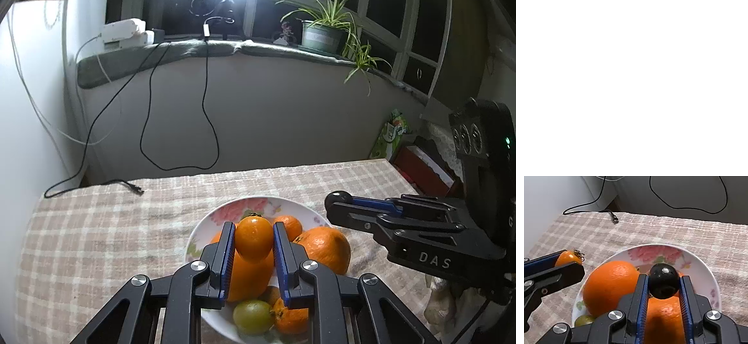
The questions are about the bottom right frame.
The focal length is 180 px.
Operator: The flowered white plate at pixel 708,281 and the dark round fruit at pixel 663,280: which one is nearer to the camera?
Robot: The dark round fruit
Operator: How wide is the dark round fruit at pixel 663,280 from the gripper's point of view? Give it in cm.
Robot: Around 2.0 centimetres
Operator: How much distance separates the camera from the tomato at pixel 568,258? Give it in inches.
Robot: Around 5.4 inches
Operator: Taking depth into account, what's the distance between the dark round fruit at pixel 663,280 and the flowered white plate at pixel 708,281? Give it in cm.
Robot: Around 9.5 centimetres
